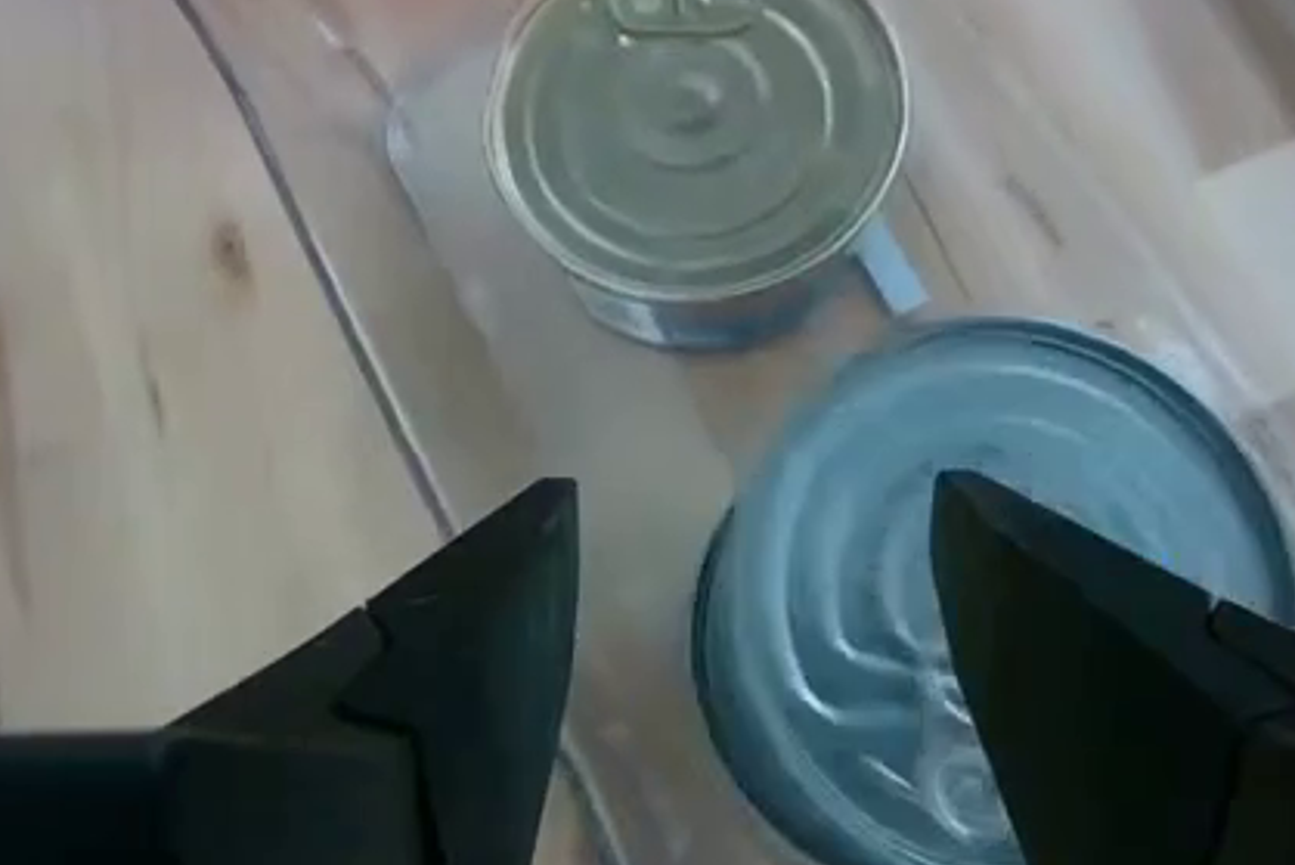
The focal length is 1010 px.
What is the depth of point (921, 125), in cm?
25.0
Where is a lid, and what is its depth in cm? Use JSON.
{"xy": [1011, 398], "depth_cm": 16.6}
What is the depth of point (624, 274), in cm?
19.7
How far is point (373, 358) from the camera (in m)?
0.24
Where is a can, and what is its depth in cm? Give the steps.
Pixel: (695, 106)
Endpoints: (545, 250), (870, 1)
Span in the image = √((870 - 545)² + (250 - 1)²) = 409 px
Physical span ≈ 8.5 cm
Depth = focal length × physical span / span in the image = 1010 × 8.5 / 409 = 21.0 cm
